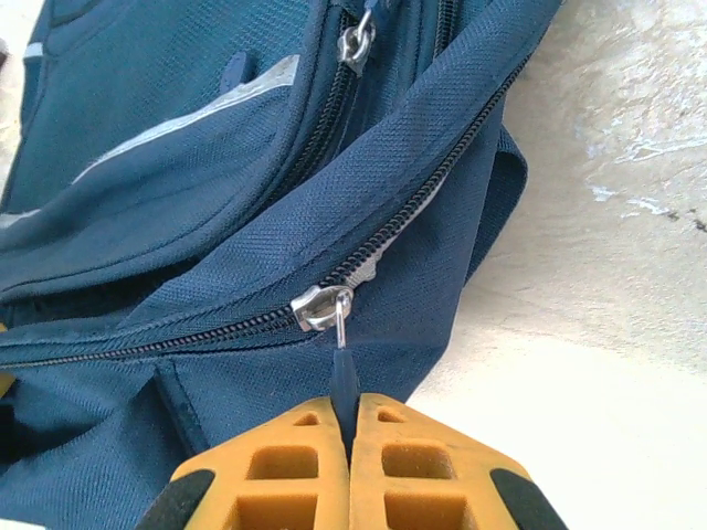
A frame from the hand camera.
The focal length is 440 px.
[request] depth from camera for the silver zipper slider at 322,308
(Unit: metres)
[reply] about 0.094 metres
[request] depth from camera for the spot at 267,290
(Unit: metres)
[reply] about 0.092 metres
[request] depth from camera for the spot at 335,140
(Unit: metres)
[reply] about 0.114 metres
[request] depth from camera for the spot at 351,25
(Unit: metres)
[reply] about 0.115 metres
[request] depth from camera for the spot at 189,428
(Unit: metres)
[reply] about 0.120 metres
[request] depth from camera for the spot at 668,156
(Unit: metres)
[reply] about 0.162 metres
